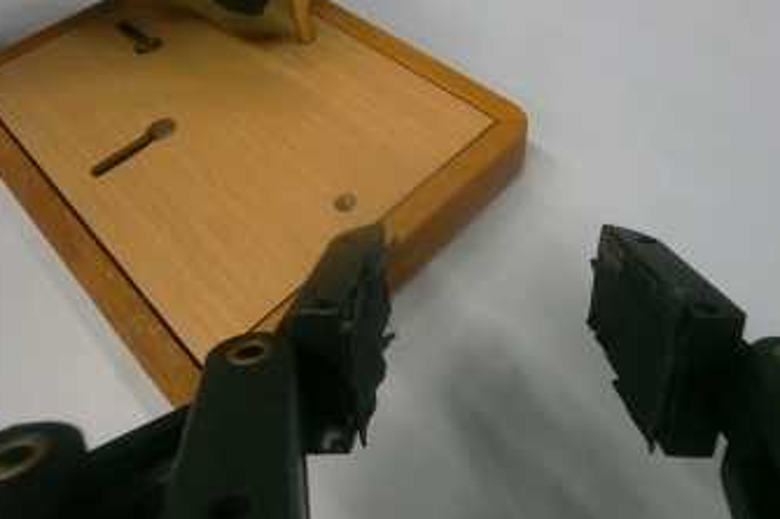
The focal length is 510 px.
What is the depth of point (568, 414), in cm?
12.2
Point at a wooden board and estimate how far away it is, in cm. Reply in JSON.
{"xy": [192, 234], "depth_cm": 13.3}
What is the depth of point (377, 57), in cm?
16.9
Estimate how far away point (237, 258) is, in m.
0.128
